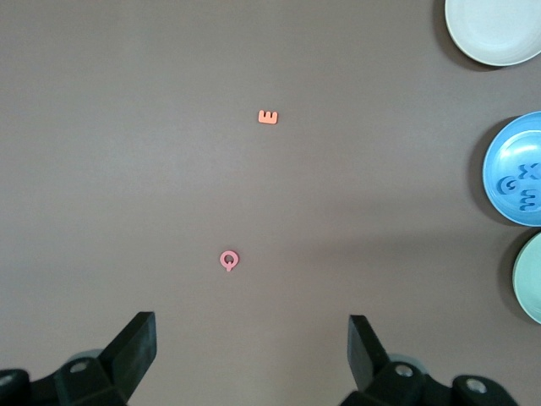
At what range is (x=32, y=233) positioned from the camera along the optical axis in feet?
2.007

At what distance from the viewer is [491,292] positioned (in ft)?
1.995

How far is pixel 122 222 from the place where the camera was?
0.607m

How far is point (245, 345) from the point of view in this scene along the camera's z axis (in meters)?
0.627

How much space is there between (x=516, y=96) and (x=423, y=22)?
0.693 feet

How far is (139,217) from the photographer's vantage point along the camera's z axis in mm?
605

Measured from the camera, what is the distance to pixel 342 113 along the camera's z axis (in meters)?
0.579

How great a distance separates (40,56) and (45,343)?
53.9 cm

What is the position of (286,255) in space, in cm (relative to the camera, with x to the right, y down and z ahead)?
(2.4, 8.9, 60.7)

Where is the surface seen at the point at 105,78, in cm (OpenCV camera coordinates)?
(-30.0, -22.9, 58.0)

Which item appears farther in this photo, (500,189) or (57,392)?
(500,189)

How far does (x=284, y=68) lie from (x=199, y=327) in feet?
1.654

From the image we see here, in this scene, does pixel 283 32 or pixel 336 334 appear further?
pixel 336 334

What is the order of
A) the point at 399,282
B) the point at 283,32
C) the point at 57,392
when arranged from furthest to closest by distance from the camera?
the point at 399,282 → the point at 283,32 → the point at 57,392

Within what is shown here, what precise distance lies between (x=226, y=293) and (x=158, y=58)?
1.447 ft

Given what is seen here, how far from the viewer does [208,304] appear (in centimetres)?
62.0

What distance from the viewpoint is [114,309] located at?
2.050ft

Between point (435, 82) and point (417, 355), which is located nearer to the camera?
point (435, 82)

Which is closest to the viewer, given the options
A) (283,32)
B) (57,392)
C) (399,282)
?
(57,392)

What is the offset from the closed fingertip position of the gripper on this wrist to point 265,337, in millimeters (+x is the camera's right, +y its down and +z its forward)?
(-4, 189, 460)

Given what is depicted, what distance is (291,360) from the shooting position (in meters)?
0.629

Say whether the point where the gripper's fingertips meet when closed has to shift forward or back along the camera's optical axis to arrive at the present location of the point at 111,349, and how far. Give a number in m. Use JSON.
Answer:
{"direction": "back", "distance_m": 0.043}

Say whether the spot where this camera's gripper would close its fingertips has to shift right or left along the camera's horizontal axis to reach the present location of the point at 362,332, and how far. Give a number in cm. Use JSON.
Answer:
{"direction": "right", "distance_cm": 4.6}

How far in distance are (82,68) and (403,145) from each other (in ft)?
1.933

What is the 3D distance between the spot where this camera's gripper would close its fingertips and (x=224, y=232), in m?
0.448

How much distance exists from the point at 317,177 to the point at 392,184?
13.7 cm

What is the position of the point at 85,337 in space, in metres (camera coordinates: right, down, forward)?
(-0.364, 0.254, 0.631)
